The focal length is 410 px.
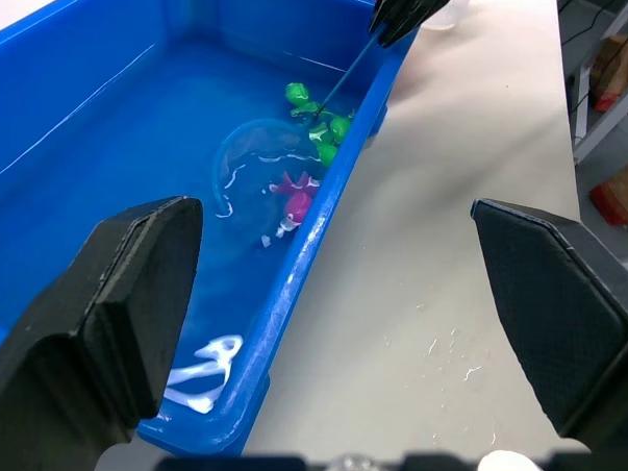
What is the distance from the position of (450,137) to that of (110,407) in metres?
0.329

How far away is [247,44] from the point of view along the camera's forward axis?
31.3cm

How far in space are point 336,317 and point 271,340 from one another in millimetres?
92

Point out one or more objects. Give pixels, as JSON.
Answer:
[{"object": "net hoop", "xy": [255, 166]}]

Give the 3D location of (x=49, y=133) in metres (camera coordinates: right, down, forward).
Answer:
(-0.155, -0.059, 0.238)

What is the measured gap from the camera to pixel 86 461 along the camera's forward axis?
0.060m

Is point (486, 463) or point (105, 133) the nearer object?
point (486, 463)

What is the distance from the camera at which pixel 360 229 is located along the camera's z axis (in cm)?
26.2

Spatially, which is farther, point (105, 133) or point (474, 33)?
point (474, 33)

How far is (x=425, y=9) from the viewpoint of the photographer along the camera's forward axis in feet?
0.740

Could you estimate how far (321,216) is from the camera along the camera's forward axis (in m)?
0.178

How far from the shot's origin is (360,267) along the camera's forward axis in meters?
0.250

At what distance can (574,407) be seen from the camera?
0.212 ft

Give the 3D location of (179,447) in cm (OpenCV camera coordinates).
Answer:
(-4.0, 6.3, 12.1)

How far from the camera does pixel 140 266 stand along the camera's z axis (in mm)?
62

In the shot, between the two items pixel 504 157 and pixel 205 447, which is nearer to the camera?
pixel 205 447

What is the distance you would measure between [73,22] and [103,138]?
65 mm
